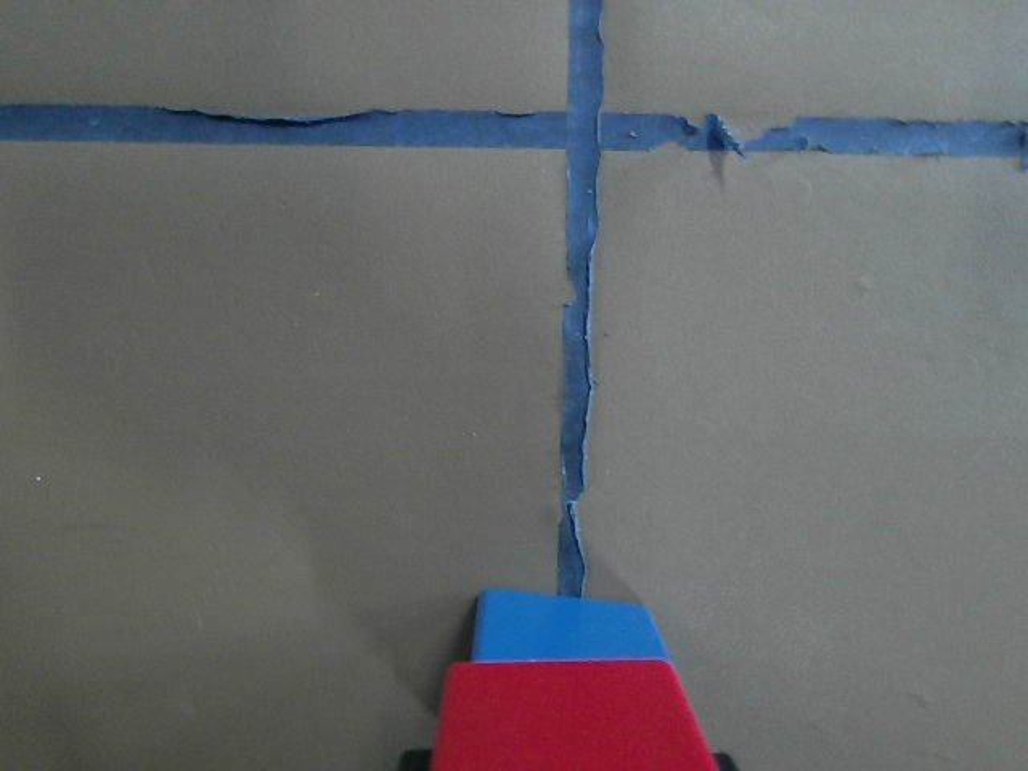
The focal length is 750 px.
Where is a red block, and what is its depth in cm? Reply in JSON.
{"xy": [534, 715], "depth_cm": 15.1}
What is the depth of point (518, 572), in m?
0.221
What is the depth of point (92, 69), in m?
0.204
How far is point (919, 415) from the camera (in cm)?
21.7
